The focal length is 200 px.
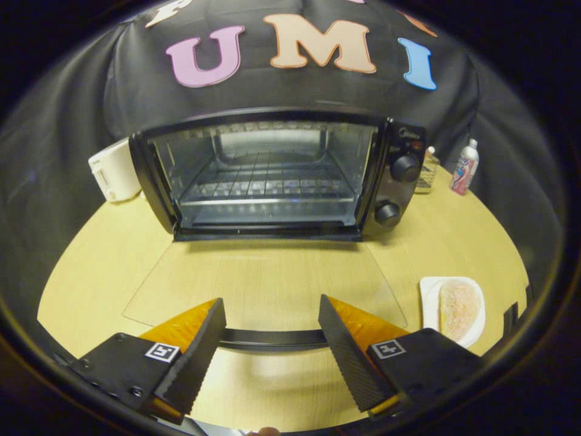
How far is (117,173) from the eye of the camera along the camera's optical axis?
32.1 centimetres

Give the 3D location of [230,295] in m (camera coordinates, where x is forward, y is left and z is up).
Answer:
(0.210, 0.070, -0.105)

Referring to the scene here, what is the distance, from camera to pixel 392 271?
23.9 centimetres

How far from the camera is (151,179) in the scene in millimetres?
194

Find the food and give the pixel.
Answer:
(458, 309)

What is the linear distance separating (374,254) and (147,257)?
347mm

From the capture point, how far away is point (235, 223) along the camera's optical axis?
25.5 cm

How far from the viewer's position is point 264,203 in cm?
26.5

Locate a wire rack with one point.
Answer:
(265, 182)

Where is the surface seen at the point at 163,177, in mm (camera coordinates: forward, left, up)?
(204, 155, 59)

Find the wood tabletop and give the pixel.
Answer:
(96, 254)

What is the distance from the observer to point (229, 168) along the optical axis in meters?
0.36

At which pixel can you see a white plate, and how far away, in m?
[430,290], 0.199 m

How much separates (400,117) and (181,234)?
2.518 feet

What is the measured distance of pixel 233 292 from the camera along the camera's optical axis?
214 millimetres

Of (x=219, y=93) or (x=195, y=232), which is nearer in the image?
(x=195, y=232)

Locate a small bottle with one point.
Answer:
(464, 166)

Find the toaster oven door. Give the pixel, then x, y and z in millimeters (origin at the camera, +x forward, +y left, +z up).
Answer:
(265, 284), at (225, 29, -92)

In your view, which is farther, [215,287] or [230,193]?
[230,193]

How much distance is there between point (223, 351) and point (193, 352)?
0.13 metres

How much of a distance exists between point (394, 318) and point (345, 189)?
20.9 cm

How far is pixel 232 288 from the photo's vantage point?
0.22 meters

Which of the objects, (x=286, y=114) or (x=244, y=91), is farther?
(x=244, y=91)
